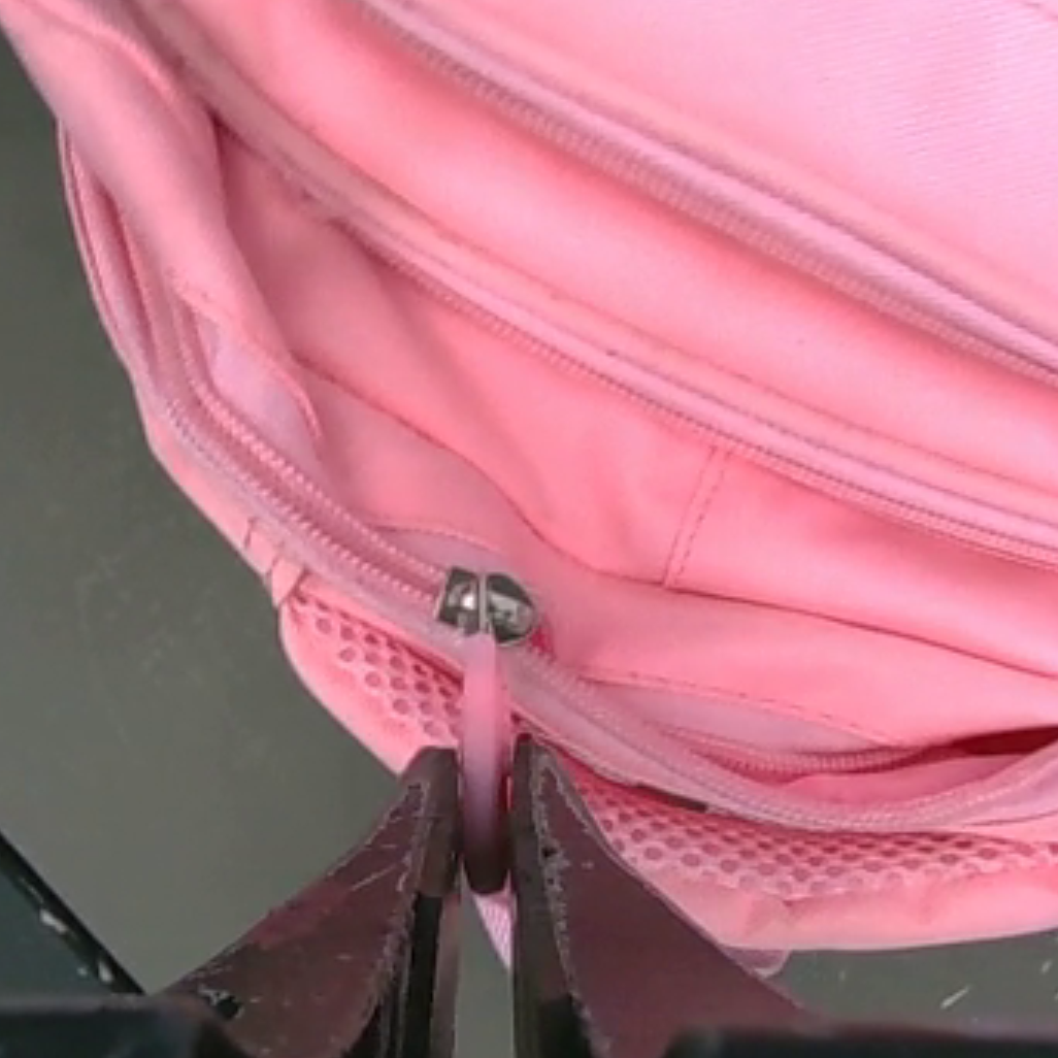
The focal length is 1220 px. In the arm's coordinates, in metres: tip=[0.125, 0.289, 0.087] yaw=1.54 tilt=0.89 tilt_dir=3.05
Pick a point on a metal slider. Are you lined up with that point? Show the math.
Metal slider: at (484, 607)
Spot straight below the gripper: (461, 720)
Gap right in the image ≈ 0.000 m
Gap up in the image ≈ 0.020 m
Image right, in the arm's axes = (cos(yaw), sin(yaw)) = (cos(1.54), sin(1.54)) = (0.031, 1.000)
Image up, in the arm's axes = (-sin(yaw), cos(yaw)) = (-1.000, 0.031)
Move = gap right × image right + gap up × image up = 0.000 × (0.031, 1.000) + 0.020 × (-1.000, 0.031) = (-0.020, 0.001) m
Goal = tip + move = (0.125, 0.289) + (-0.020, 0.001) = (0.105, 0.290) m
Length of the move = √((-0.020)² + 0.001²) = 0.02002 m
Lined up (within 0.02 m)? 0.02002 ≥ 0.02, so no
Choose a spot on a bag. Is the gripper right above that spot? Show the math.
Bag: at (923, 227)
Spot straight below the gripper: (461, 720)
Gap right in the image ≈ 0.056 m
Gap up in the image ≈ 0.069 m
Image right, in the arm's axes = (cos(yaw), sin(yaw)) = (cos(1.54), sin(1.54)) = (0.031, 1.000)
Image up, in the arm's axes = (-sin(yaw), cos(yaw)) = (-1.000, 0.031)
Move = gap right × image right + gap up × image up = 0.056 × (0.031, 1.000) + 0.069 × (-1.000, 0.031) = (-0.067, 0.058) m
Goal = tip + move = (0.125, 0.289) + (-0.067, 0.058) = (0.058, 0.347) m
Length of the move = √((-0.067)² + 0.058²) = 0.089 m
Lined up (within 0.02 m)? 0.089 ≥ 0.02, so no
